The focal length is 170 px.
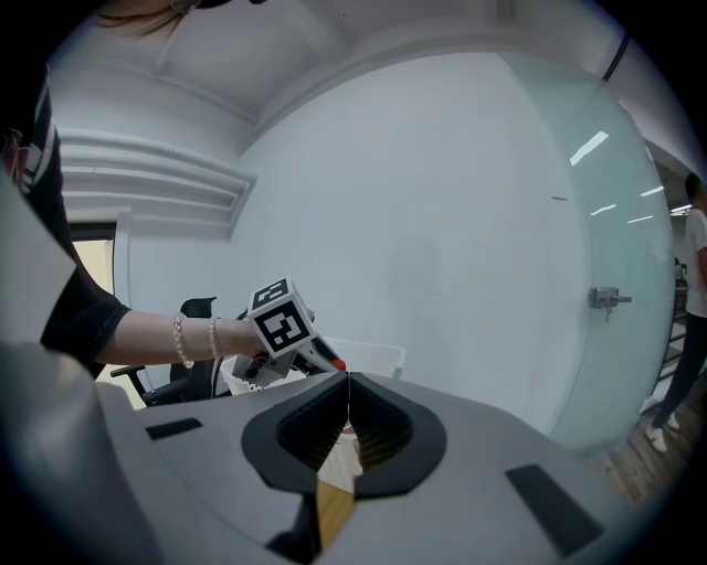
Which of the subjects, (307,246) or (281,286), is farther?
(307,246)

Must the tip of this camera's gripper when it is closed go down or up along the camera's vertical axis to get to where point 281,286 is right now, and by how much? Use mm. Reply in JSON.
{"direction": "up", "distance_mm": 51}

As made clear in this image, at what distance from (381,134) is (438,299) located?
88.6cm

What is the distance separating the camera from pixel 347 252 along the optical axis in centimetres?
84.1

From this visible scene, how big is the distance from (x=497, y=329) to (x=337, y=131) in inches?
52.98

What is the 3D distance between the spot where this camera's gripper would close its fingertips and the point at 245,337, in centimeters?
17.4

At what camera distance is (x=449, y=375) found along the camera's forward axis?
2.155ft

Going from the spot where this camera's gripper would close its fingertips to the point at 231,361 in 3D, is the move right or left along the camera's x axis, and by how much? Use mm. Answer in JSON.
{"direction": "left", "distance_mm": 272}

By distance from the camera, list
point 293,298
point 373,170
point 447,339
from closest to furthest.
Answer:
point 293,298 < point 447,339 < point 373,170

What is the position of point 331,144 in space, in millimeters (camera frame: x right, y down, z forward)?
(-130, -853, 828)

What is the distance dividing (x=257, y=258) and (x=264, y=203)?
16.91 inches

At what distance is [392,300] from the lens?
75.6 cm

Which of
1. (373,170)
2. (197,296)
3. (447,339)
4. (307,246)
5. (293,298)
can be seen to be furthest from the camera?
(197,296)

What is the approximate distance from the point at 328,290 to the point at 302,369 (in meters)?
0.689

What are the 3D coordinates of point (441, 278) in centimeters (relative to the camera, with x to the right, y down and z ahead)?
(37.0, -2.8, 65.6)

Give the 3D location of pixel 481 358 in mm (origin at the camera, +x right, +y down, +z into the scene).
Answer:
(558, 319, 593)

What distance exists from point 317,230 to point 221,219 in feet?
3.891

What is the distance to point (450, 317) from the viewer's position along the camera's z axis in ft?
2.127

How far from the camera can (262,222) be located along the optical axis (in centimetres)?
113.8

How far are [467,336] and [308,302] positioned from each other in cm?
84.8

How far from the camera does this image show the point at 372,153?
0.731m

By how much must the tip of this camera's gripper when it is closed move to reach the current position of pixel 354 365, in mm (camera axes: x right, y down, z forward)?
(9, 162, 313)

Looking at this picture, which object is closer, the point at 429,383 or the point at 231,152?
the point at 429,383

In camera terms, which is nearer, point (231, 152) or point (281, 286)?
point (281, 286)

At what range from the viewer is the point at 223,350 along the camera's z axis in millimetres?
193

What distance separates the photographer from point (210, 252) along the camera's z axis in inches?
48.99

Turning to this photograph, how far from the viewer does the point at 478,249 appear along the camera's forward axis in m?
0.579
